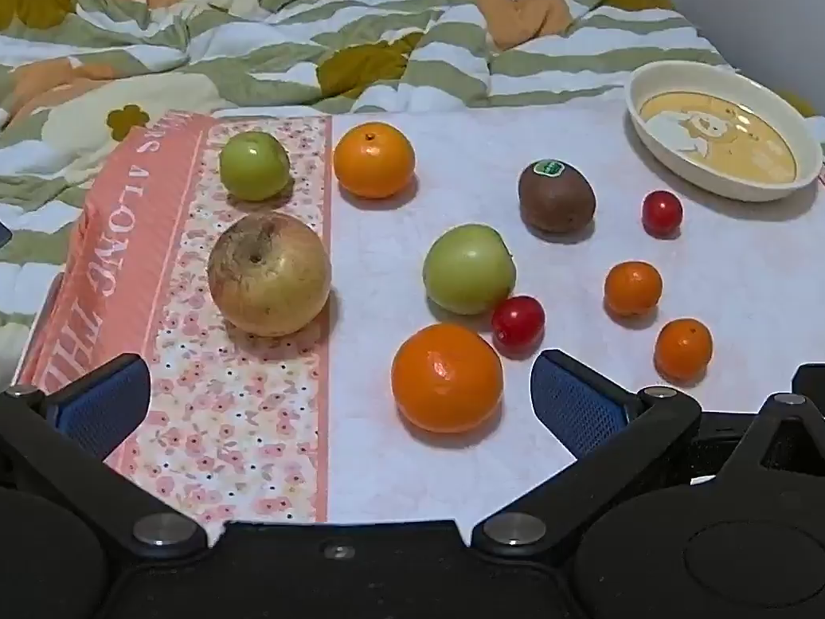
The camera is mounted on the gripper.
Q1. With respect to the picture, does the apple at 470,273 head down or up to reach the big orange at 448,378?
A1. down

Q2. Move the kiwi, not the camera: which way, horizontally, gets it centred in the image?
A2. left

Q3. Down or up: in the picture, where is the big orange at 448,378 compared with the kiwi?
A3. down

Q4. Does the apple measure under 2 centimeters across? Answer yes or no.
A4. No

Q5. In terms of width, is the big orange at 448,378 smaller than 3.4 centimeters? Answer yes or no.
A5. No

